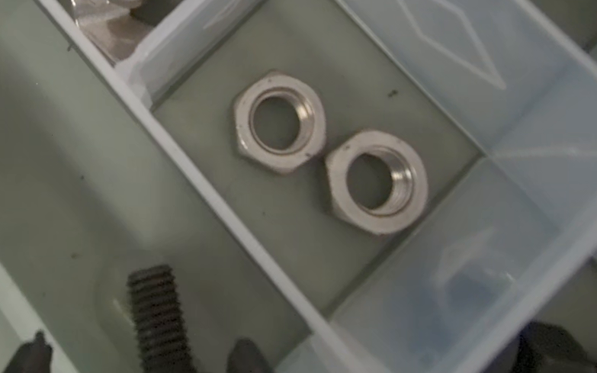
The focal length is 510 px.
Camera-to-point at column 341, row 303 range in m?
0.155 meters
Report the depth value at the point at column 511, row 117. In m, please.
0.137 meters
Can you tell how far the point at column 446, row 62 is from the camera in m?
0.138 meters
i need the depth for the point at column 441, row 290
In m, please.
0.124 meters
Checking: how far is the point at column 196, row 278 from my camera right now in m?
0.148 meters
